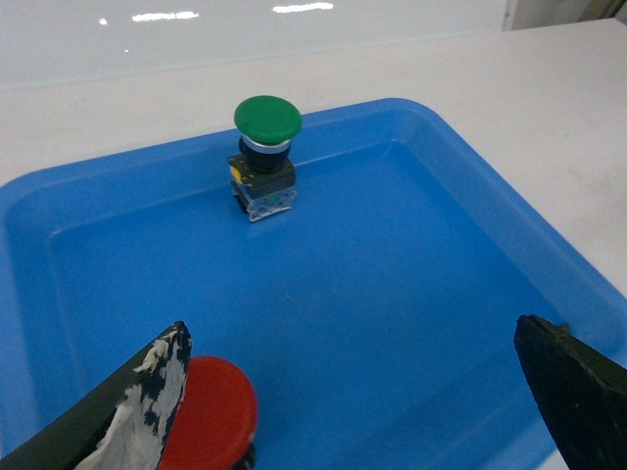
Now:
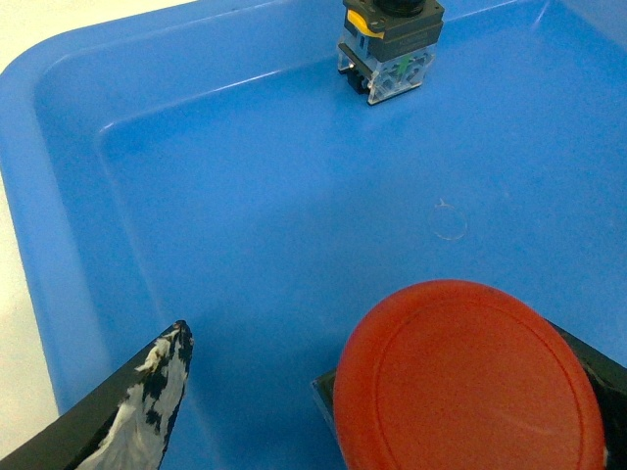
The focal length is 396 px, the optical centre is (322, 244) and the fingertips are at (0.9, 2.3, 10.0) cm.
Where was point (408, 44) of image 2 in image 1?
[271, 188]
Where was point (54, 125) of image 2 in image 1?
[17, 234]
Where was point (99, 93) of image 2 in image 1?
[53, 211]
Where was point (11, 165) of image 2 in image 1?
out of view
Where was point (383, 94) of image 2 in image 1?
[260, 215]
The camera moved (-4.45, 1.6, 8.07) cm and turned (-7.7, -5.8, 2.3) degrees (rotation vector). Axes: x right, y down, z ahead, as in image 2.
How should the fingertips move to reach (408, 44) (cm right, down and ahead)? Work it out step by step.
Match in image 1: (271, 188)
Lens distortion: small
With the camera's turn undone = (271, 188) rotated by (7.7, 5.8, -2.3) degrees = (307, 134)
Shift in x = 307 - 408 = -101 px
Pixels from centre = 307 - 322 = -15 px
Depth = (focal length * move right - pixels from centre * move ahead) / shift = (396 * (-4.45) - (-15) * 8.07) / (-101) = (-1762.2 - (-121.05)) / (-101) = -1641.15 / (-101) = 16.2 cm
Right of the camera = (x - centre x) * depth / focal length = (408 - 322) * 16.2 / 396 = 3.5 cm
Down from the camera = (y - centre y) * depth / focal length = (44 - 244) * 16.2 / 396 = -8.2 cm
From the fingertips = (right, down, depth) - fingertips = (3.5, -8.2, 16.2) - (0.9, 2.3, 10.0) = (2.6, -10.5, 6.2) cm
If I closed now, would that point be between the fingertips? no
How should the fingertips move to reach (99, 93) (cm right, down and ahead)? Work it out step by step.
Match in image 1: (53, 211)
Lens distortion: small
With the camera's turn undone = (53, 211) rotated by (7.7, 5.8, -2.3) degrees = (102, 170)
Shift in y = 170 - 93 = 77 px
Pixels from centre = 170 - 244 = -74 px
Depth = (focal length * move down - pixels from centre * move ahead) / shift = (396 * 1.6 - (-74) * 8.07) / 77 = (633.6 - (-597.18)) / 77 = 1230.78 / 77 = 16.0 cm
Right of the camera = (x - centre x) * depth / focal length = (99 - 322) * 16.0 / 396 = -9.0 cm
Down from the camera = (y - centre y) * depth / focal length = (93 - 244) * 16.0 / 396 = -6.1 cm
From the fingertips = (right, down, depth) - fingertips = (-9.0, -6.1, 16.0) - (0.9, 2.3, 10.0) = (-9.9, -8.4, 6.0) cm
If I closed now, would that point be between the fingertips? no
